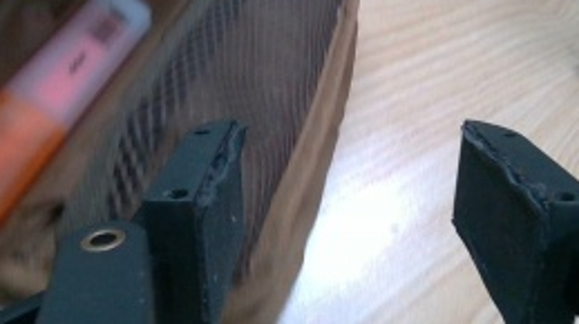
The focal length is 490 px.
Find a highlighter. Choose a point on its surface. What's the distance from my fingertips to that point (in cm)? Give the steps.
Where the fingertips would meet: pixel (363, 174), depth ≈ 11.2 cm
Highlighter: pixel (36, 108), depth ≈ 17.2 cm
Forward = object depth − fingertip depth = 17.2 − 11.2 = 6.0 cm
Right of the fingertips ≈ -11.1 cm
Down from the fingertips ≈ -2.2 cm
Distance = √(forward² + right² + down²) = √(6.0² + (-11.1)² + (-2.2)²) = 12.8 cm
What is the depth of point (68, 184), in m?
0.168
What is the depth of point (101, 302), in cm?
6.1
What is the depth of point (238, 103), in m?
0.166
